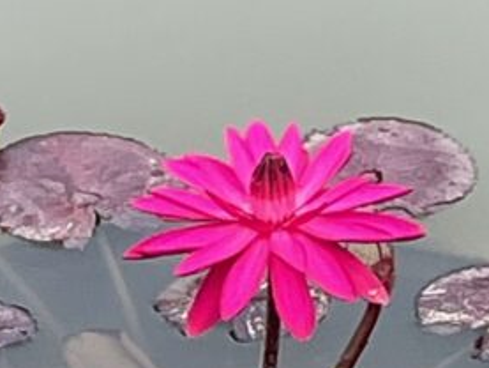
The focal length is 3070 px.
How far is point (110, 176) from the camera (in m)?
2.485
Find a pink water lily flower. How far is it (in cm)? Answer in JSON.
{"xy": [272, 223], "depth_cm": 205.8}
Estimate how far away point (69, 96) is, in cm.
264.5
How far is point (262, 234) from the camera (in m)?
2.058
